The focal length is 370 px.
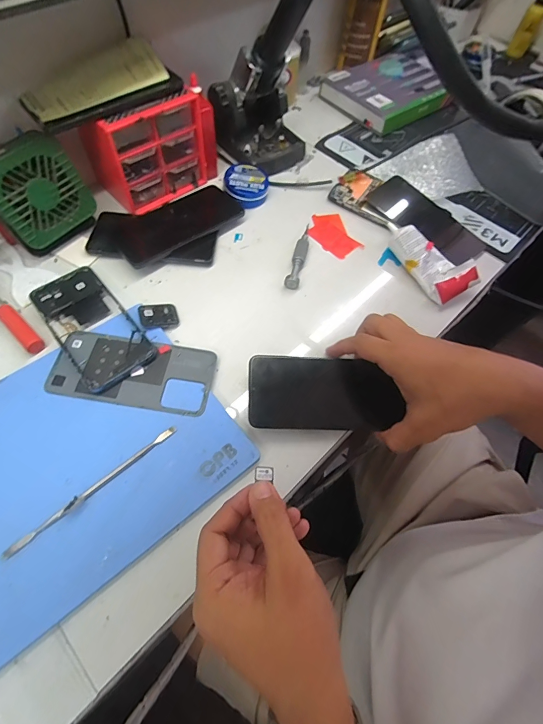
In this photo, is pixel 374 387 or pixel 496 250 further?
pixel 496 250

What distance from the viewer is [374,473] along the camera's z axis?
56.9cm

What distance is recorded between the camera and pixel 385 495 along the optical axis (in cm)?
54.5

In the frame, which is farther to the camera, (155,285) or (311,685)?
(155,285)

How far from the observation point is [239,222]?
488mm

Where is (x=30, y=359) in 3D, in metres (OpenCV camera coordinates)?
(-0.251, -0.003, 0.377)

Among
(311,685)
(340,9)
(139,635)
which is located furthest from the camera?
(340,9)

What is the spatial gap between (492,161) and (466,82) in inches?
12.37

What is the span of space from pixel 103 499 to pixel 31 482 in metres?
0.066

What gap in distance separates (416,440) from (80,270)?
0.414 meters

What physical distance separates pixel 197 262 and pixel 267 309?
0.109 meters

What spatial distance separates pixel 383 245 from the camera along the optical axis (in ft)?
1.575

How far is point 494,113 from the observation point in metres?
0.285

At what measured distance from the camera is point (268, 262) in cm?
46.8

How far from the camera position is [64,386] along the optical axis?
363 millimetres

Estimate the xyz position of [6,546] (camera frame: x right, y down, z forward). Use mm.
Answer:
(-214, 148, 297)

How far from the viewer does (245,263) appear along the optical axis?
0.463 metres

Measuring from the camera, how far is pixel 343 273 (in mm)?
465

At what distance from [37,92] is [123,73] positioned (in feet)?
0.308

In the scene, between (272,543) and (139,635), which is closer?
(272,543)

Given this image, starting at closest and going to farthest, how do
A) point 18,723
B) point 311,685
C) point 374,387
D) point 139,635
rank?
point 311,685 < point 139,635 < point 374,387 < point 18,723

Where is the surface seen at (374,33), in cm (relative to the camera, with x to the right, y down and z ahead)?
(18.5, -59.4, 64.8)

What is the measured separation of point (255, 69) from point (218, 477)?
489mm
